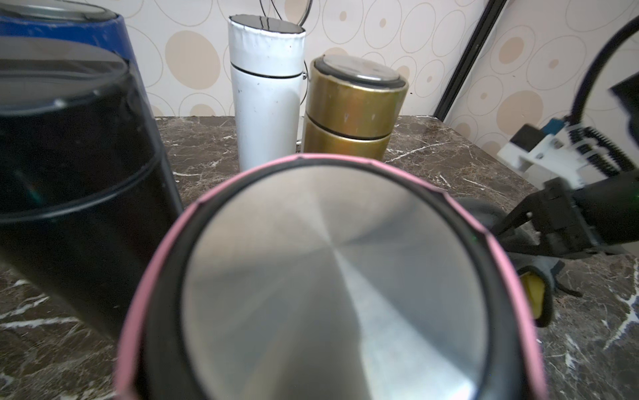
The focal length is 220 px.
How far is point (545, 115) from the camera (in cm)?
55.0
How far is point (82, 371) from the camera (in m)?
0.19
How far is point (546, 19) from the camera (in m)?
0.53
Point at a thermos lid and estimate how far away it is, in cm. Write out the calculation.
Location: (265, 39)
Edge pixels: (229, 44), (303, 48)
Span in pixels = √((303 − 229)² + (48 − 44)²) = 74 px
Real span ≈ 5.8 cm
Distance from the camera = focal length × real span / span in pixels = 220 × 5.8 / 74 = 17.2 cm
